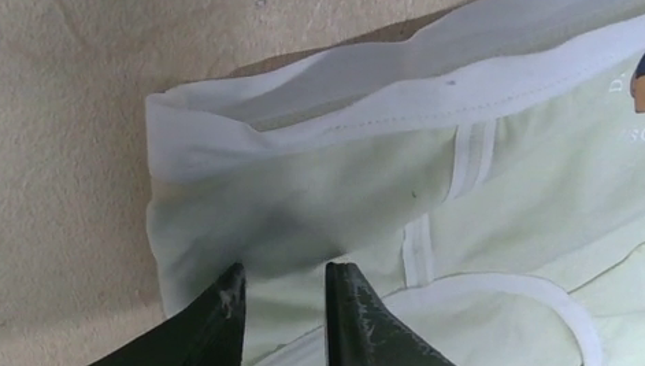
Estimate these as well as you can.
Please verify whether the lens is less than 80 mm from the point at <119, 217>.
No.
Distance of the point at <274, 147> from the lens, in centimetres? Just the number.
13.1
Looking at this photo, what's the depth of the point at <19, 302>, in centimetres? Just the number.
13.3
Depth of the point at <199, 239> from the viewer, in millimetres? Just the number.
139
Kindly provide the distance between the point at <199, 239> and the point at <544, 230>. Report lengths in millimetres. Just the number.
106
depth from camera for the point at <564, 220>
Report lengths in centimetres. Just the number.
18.1
